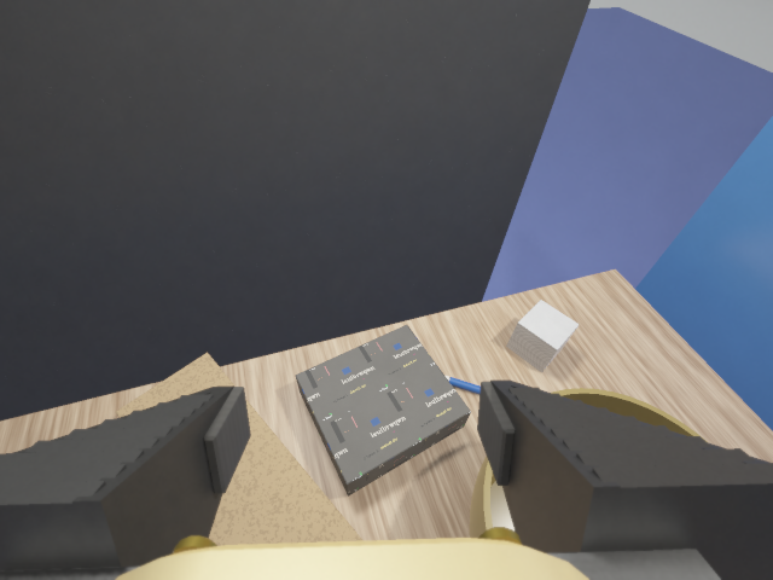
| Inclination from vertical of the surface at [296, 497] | 90° |
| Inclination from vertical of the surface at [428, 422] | 90° |
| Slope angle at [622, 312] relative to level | 0° |
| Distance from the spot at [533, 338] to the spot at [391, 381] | 16.4cm |
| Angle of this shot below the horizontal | 49° |
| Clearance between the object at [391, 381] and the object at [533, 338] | 10.5cm |
